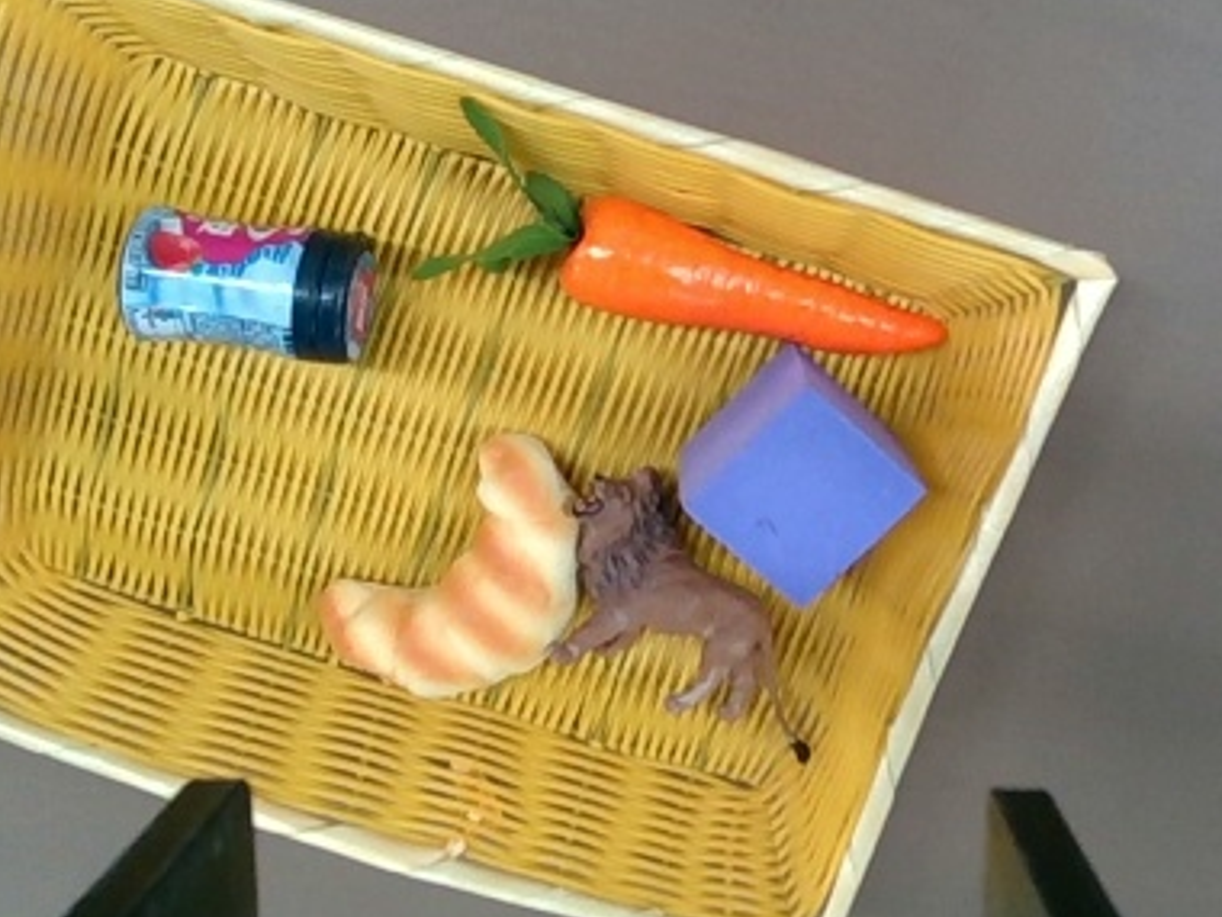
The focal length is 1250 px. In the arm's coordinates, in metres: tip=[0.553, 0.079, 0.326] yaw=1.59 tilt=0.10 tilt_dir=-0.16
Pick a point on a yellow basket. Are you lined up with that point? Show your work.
Yellow basket: pixel (104, 519)
Where the gripper would land: (692, 343)
Offset right in the image ≈ -0.235 m
Offset up in the image ≈ -0.067 m
Image right, in the arm's axes = (cos(yaw), sin(yaw)) = (cos(1.59), sin(1.59)) = (-0.019, 1.000)
Image up, in the arm's axes = (-sin(yaw), cos(yaw)) = (-1.000, -0.019)
Move = offset right * image right + offset up * image up = -0.235 * (-0.019, 1.000) + (-0.067) * (-1.000, -0.019) = (0.071, -0.234) m
Goal = tip + move = (0.553, 0.079) + (0.071, -0.234) = (0.624, -0.155) m
Length of the move = sqrt(0.071^2 + (-0.234)^2) = 0.245 m
Lined up (within 0.02 m)? 0.245 >= 0.02, so no
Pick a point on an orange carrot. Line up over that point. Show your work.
Orange carrot: pixel (638, 262)
Where the gripper would land: (692, 343)
Offset right in the image ≈ -0.017 m
Offset up in the image ≈ 0.035 m
Image right, in the arm's axes = (cos(yaw), sin(yaw)) = (cos(1.59), sin(1.59)) = (-0.019, 1.000)
Image up, in the arm's axes = (-sin(yaw), cos(yaw)) = (-1.000, -0.019)
Move = offset right * image right + offset up * image up = -0.017 * (-0.019, 1.000) + 0.035 * (-1.000, -0.019) = (-0.035, -0.018) m
Goal = tip + move = (0.553, 0.079) + (-0.035, -0.018) = (0.518, 0.061) m
Length of the move = sqrt((-0.035)^2 + (-0.018)^2) = 0.039 m
Lined up before the move (within 0.02 m)? 0.039 >= 0.02, so no
